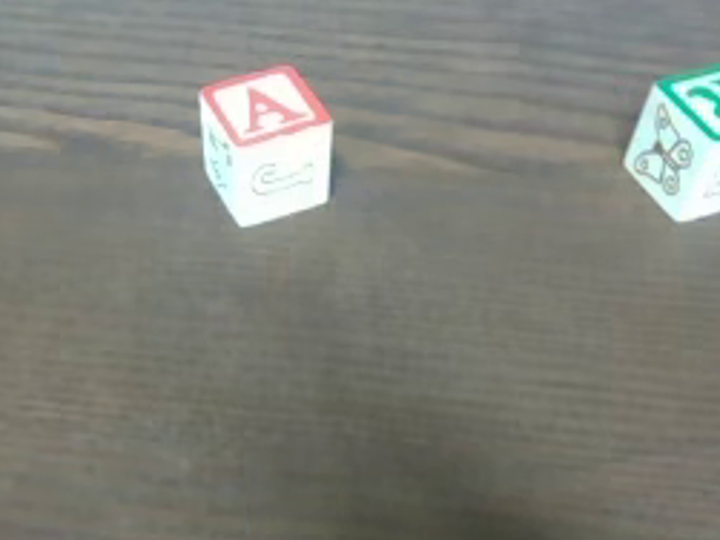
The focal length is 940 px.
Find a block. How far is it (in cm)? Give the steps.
Location: (265, 122)
Edges: (252, 75), (286, 215)
Size in the image = sqrt((286 - 252)^2 + (215 - 75)^2) = 144 px
Actual size: about 4.0 cm
Depth = focal length * actual size / size in the image = 940 * 4.0 / 144 = 26.1 cm
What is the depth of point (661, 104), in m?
0.264
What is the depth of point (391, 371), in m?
0.246
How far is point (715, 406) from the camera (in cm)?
23.8
